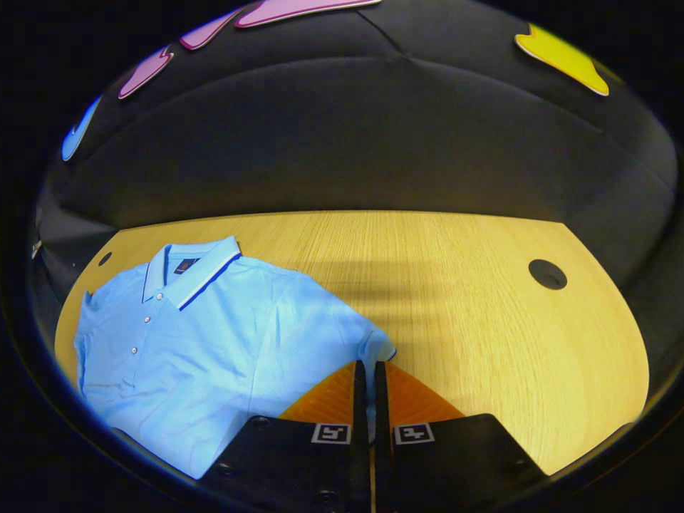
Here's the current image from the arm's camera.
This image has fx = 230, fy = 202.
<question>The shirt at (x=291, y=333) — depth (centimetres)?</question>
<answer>18.1</answer>
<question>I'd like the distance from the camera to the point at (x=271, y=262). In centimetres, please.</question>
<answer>26.0</answer>
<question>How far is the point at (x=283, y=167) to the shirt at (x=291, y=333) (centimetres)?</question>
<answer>22.1</answer>
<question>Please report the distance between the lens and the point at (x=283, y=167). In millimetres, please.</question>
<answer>267</answer>
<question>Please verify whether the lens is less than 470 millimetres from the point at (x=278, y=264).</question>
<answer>Yes.</answer>
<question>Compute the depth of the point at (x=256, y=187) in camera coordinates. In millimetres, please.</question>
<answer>299</answer>
